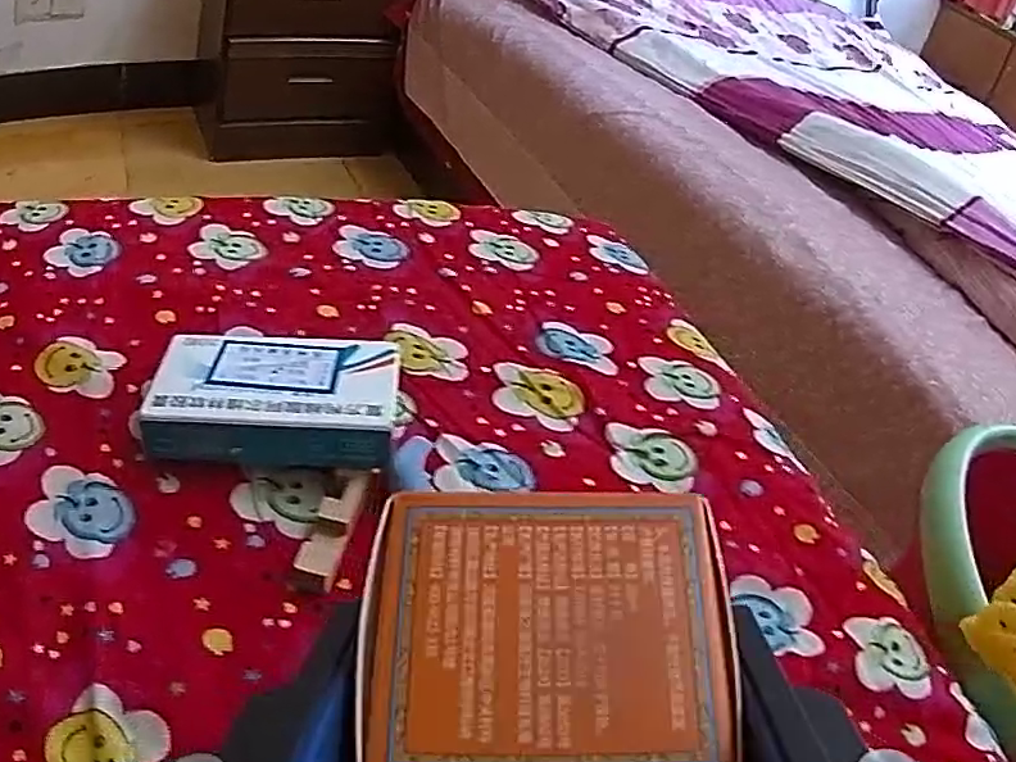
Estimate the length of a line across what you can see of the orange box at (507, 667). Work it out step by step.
True size: about 4.8 cm
Edge pixels: (359, 667), (733, 667)
Size in pixels = 733 - 359 = 374 px
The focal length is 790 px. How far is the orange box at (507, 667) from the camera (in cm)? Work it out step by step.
Depth = focal length * true size / size in pixels = 790 * 4.8 / 374 = 10.1 cm
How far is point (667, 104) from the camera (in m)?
1.123
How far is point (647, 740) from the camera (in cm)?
9.0
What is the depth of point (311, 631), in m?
0.222
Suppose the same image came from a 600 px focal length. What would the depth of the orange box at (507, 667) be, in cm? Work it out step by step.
Depth = focal length * true size / size in pixels = 600 * 4.8 / 374 = 7.7 cm
